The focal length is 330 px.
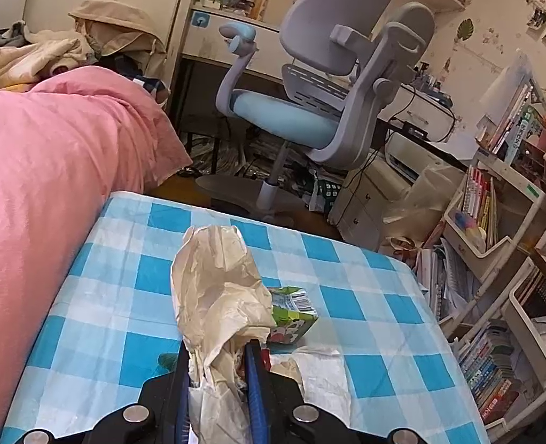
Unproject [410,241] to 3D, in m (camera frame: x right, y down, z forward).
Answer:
(0.515, 0.057, 1.152)

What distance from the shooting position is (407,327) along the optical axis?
41.7 centimetres

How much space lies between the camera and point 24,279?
8.56 inches

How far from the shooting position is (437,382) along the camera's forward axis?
34.4cm

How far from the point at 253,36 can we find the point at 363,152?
1.238 feet

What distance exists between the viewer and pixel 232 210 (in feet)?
3.707

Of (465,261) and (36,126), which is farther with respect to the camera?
(465,261)

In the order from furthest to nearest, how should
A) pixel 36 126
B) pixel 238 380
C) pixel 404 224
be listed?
pixel 404 224 > pixel 36 126 > pixel 238 380

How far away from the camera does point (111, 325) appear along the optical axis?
255 mm

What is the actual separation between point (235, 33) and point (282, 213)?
2.141ft

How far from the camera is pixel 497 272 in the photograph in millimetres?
806

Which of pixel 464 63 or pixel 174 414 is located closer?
pixel 174 414

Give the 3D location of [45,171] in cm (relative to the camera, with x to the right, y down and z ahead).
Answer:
(-27.0, -7.2, 32.8)

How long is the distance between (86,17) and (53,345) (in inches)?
42.47

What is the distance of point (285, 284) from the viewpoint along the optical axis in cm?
40.0

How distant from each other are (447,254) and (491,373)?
0.429 m

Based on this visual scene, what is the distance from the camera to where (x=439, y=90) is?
4.862 ft

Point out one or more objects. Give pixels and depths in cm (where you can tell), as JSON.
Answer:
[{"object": "white napkin", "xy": [319, 375], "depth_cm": 29.5}, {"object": "table", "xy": [124, 304], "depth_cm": 27.9}, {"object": "green drink carton", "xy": [292, 313], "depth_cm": 29.9}, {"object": "crumpled cream plastic bag", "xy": [220, 304]}]
